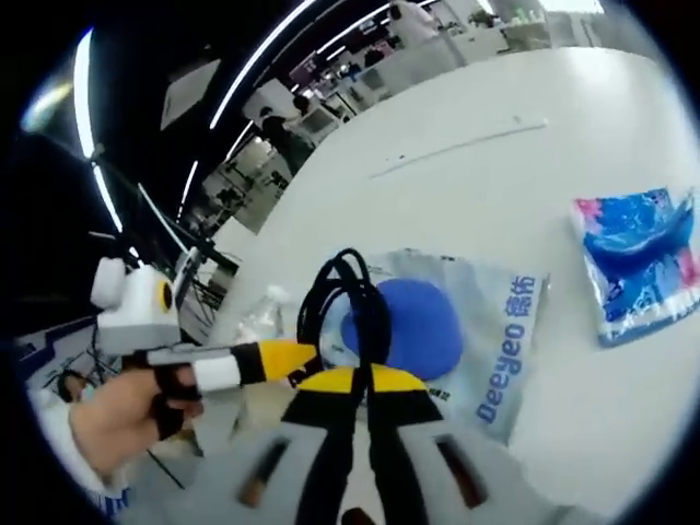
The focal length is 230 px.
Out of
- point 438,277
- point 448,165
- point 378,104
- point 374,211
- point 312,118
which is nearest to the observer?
point 438,277

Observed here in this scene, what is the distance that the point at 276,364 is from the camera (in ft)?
0.455

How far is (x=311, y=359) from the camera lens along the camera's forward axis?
165 mm

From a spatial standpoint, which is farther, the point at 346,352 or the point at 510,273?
the point at 346,352

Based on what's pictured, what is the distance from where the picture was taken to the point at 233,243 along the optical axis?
5.938ft

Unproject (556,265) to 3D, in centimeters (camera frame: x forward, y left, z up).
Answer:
(11.9, -14.0, 0.0)

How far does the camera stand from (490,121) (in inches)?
9.86

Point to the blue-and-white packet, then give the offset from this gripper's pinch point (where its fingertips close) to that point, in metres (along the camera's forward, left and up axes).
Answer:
(482, 339), offset (-0.008, -0.064, 0.010)

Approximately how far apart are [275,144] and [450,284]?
12.201 feet

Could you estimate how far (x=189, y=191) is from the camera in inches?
166.59

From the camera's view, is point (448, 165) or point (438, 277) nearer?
point (438, 277)

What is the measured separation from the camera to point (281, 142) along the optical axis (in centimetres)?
302.6

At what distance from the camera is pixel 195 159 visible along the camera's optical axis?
12.892 ft

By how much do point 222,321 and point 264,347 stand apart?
440 millimetres

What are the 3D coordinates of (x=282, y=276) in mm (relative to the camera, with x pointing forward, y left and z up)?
(377, 132, -18)

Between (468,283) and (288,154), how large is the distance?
146.18 inches

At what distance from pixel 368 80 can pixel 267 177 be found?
10.260 feet

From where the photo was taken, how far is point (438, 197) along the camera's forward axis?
0.781 ft
